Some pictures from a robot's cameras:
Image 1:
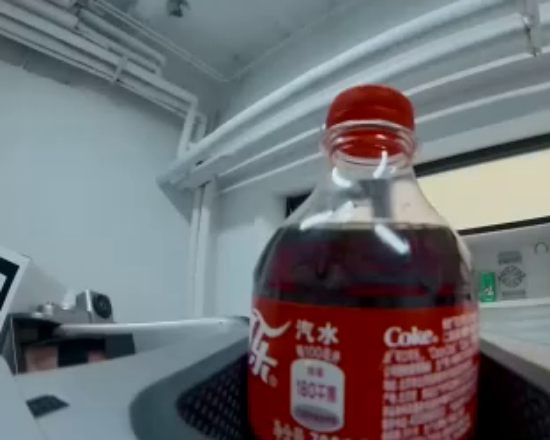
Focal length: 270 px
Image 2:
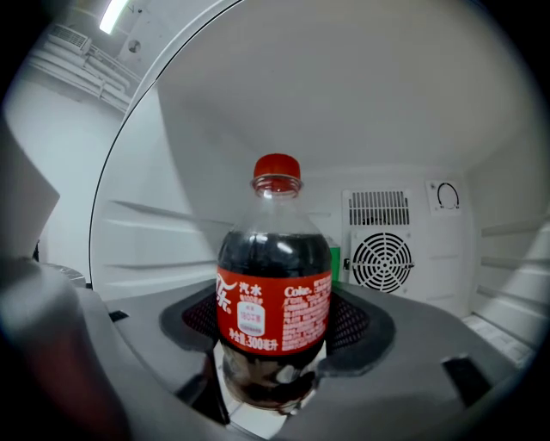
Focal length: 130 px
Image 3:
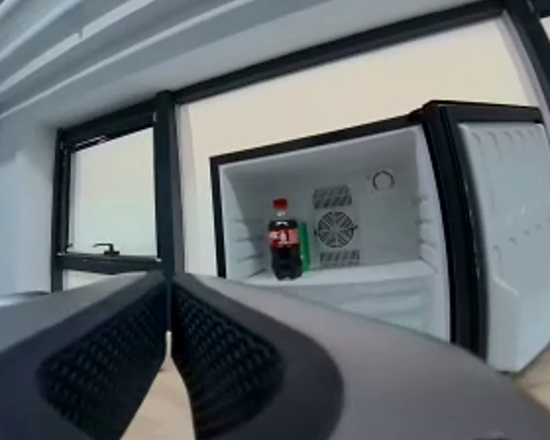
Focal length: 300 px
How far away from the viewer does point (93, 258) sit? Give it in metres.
1.479 metres
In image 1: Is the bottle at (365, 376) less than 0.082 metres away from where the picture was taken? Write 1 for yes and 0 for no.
1
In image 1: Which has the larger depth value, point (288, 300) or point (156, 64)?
point (156, 64)
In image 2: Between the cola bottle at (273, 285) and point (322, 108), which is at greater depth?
point (322, 108)
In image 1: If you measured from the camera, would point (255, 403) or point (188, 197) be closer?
point (255, 403)
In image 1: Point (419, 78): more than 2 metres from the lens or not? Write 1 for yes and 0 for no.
0
